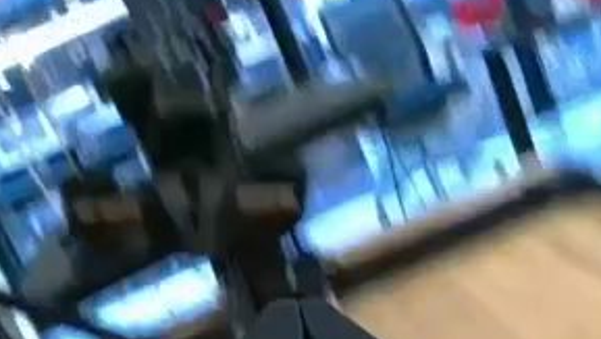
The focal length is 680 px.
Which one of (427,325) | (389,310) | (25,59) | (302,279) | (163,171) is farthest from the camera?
(25,59)

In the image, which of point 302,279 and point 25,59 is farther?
point 25,59

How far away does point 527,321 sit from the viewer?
59.4 cm

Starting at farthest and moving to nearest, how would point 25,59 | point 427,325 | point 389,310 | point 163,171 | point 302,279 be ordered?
point 25,59, point 302,279, point 389,310, point 427,325, point 163,171

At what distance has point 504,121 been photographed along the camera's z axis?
10.474 ft

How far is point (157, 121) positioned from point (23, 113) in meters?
3.202

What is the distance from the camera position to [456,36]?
11.055 ft

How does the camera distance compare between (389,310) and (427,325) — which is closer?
(427,325)

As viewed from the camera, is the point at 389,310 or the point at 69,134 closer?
the point at 389,310

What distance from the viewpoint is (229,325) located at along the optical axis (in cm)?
77.3

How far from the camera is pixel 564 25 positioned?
2634 mm

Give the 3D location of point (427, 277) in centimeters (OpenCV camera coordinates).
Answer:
(13.7, 11.9, 74.9)

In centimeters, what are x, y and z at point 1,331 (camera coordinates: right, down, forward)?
(-36.6, 19.7, 78.0)

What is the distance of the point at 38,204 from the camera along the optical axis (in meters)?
3.471

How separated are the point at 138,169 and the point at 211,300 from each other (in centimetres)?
39.8

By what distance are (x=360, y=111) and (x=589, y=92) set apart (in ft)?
8.707

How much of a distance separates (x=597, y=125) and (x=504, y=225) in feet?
9.896

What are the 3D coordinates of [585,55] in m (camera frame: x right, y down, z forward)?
(1.382, -0.554, 3.480)

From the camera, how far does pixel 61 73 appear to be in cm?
342.4

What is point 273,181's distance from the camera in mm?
555

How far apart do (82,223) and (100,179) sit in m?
0.037

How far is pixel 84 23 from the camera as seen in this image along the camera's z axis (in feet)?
11.104

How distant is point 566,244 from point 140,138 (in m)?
0.440
